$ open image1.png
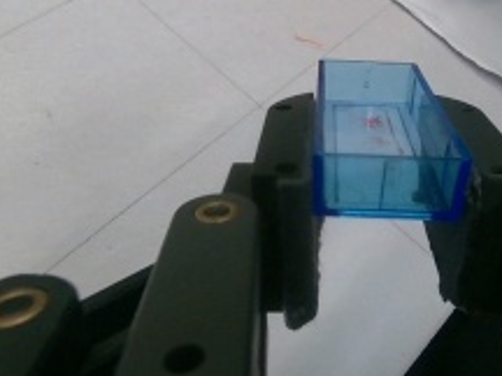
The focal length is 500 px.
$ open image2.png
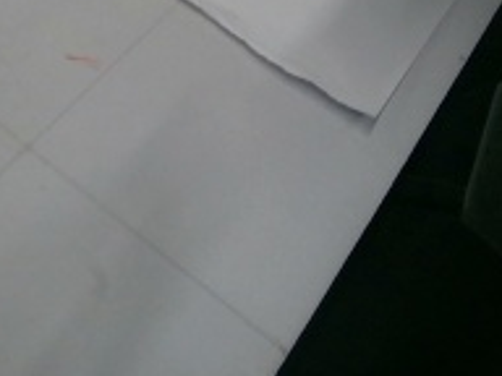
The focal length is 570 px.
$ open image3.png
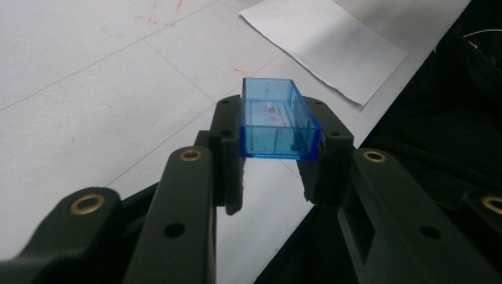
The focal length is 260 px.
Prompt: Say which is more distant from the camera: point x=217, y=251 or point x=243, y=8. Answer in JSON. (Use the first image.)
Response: {"value": "point x=243, y=8"}

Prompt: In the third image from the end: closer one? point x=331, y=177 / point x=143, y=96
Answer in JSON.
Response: {"value": "point x=331, y=177"}

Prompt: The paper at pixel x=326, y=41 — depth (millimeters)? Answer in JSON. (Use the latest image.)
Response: {"value_mm": 260}

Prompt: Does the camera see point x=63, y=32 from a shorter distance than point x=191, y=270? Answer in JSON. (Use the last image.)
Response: {"value": false}

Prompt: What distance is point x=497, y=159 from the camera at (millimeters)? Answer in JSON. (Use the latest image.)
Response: {"value_mm": 226}

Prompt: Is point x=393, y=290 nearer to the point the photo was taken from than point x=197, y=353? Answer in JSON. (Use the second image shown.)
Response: {"value": false}

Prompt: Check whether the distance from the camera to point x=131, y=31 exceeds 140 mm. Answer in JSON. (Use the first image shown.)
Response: {"value": true}

